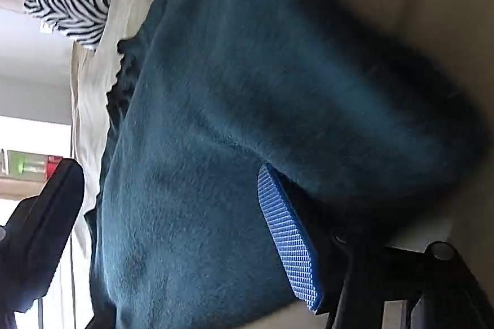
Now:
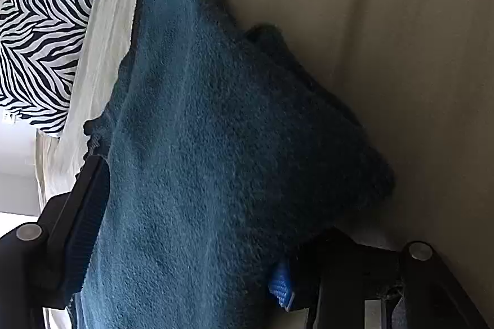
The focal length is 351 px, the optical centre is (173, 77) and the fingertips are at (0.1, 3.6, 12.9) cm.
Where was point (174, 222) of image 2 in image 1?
[207, 162]
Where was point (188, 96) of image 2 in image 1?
[229, 35]
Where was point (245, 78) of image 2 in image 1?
[292, 28]
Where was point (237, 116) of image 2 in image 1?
[283, 69]
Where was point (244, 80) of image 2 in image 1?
[292, 30]
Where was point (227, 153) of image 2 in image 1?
[272, 107]
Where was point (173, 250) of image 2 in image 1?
[204, 190]
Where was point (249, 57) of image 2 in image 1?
[297, 5]
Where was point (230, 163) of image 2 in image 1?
[274, 119]
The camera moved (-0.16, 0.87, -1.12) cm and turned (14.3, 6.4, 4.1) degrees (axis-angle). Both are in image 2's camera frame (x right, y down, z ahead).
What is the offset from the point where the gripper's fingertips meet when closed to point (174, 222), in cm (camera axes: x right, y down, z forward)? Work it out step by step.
Same point in image 1: (207, 162)
Lens distortion: too large to triangulate
Depth ≈ 14.4 cm
Right of the camera ≈ 0.0 cm
Down from the camera ≈ 6.3 cm
Offset = (right, down, depth) - fingertips = (0.0, 6.3, 14.4) - (0.1, 3.6, 12.9) = (-0.1, 2.7, 1.5) cm
Between the fingers? no
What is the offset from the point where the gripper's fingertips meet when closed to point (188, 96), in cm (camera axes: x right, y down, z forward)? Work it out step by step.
Same point in image 1: (229, 35)
Lens distortion: small
With the camera's turn undone = (229, 35) rotated by (-14.3, -6.4, -4.1) degrees = (189, 121)
Shift in y = 121 - 96 = 25 px
Pixels from centre = 121 - 77 = 44 px
Depth = (focal length * move down - pixels from centre * move ahead) / shift = (351 * 0.87 - 44 * (-1.12)) / 25 = (305.37 - (-49.28)) / 25 = 354.65 / 25 = 14.2 cm
Right of the camera = (x - centre x) * depth / focal length = (188 - 173) * 14.2 / 351 = 0.6 cm
Down from the camera = (y - centre y) * depth / focal length = (96 - 77) * 14.2 / 351 = 0.8 cm
Offset = (right, down, depth) - fingertips = (0.6, 0.8, 14.2) - (0.1, 3.6, 12.9) = (0.5, -2.8, 1.3) cm
Between the fingers? no
